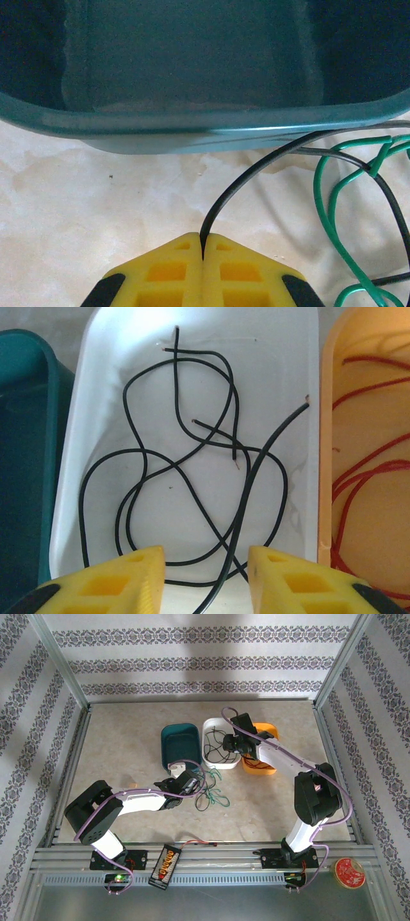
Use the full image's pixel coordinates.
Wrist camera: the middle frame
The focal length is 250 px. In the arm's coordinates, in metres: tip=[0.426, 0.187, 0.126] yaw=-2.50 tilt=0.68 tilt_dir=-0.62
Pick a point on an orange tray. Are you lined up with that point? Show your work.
Orange tray: at (371, 422)
Spot straight below the gripper: (239, 534)
Error right in the picture ≈ 0.104 m
Error up in the picture ≈ 0.084 m
Picture right, in the arm's axes = (cos(yaw), sin(yaw)) = (cos(-2.50), sin(-2.50)) = (-0.801, -0.598)
Picture up, in the arm's axes = (-sin(yaw), cos(yaw)) = (0.598, -0.801)
Move = error right × picture right + error up × picture up = 0.104 × (-0.801, -0.598) + 0.084 × (0.598, -0.801) = (-0.033, -0.129) m
Target = tip + move = (0.426, 0.187) + (-0.033, -0.129) = (0.393, 0.058) m
Length of the move = √((-0.033)² + (-0.129)²) = 0.133 m
Lined up (within 0.02 m)? 0.133 ≥ 0.02, so no
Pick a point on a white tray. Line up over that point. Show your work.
White tray: at (282, 358)
Spot straight below the gripper: (239, 534)
Error right in the picture ≈ 0.040 m
Error up in the picture ≈ 0.141 m
Picture right, in the arm's axes = (cos(yaw), sin(yaw)) = (cos(-2.50), sin(-2.50)) = (-0.801, -0.598)
Picture up, in the arm's axes = (-sin(yaw), cos(yaw)) = (0.598, -0.801)
Move = error right × picture right + error up × picture up = 0.040 × (-0.801, -0.598) + 0.141 × (0.598, -0.801) = (0.052, -0.137) m
Target = tip + move = (0.426, 0.187) + (0.052, -0.137) = (0.478, 0.050) m
Length of the move = √(0.052² + (-0.137)²) = 0.147 m
Lined up already (within 0.02 m)? 0.147 ≥ 0.02, so no
